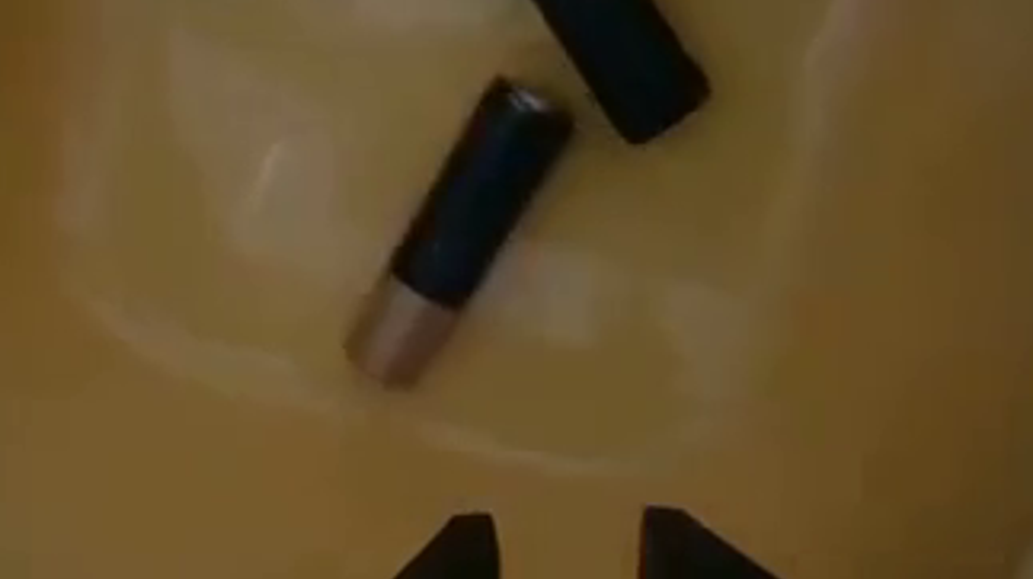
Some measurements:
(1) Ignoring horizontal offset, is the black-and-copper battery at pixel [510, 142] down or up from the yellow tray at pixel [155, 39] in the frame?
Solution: down
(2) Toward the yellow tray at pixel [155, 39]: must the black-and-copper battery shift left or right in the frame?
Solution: left
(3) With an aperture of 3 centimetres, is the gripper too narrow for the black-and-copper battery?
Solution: No
